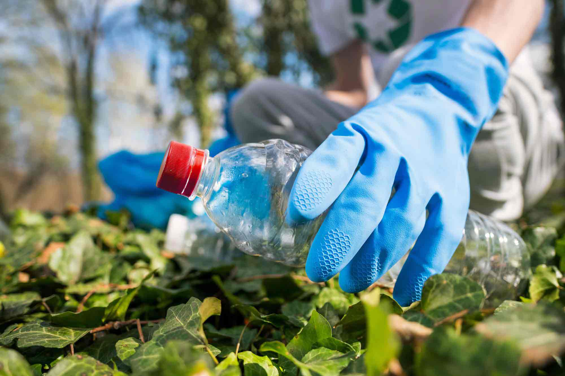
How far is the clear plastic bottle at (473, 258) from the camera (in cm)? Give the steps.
Edge pixels: (396, 263), (525, 288)
True size ≈ 9.4 cm
Size in the image = √((525 - 396)² + (288 - 263)²) = 131 px
Focal length ≈ 520 px
Depth = focal length · true size / size in the image = 520 · 9.4 / 131 = 37.3 cm
